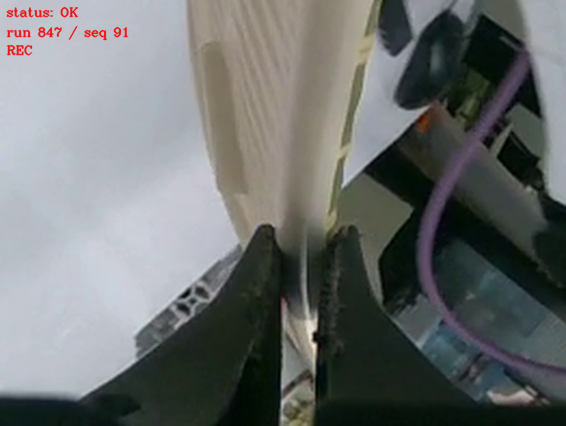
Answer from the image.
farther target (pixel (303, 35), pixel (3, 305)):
pixel (3, 305)
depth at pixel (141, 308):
0.66 meters
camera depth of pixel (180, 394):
0.08 meters
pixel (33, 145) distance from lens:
0.40 meters
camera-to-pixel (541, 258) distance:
0.51 meters
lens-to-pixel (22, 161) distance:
0.40 meters
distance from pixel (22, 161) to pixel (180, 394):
0.35 meters
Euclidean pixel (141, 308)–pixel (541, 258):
0.31 meters
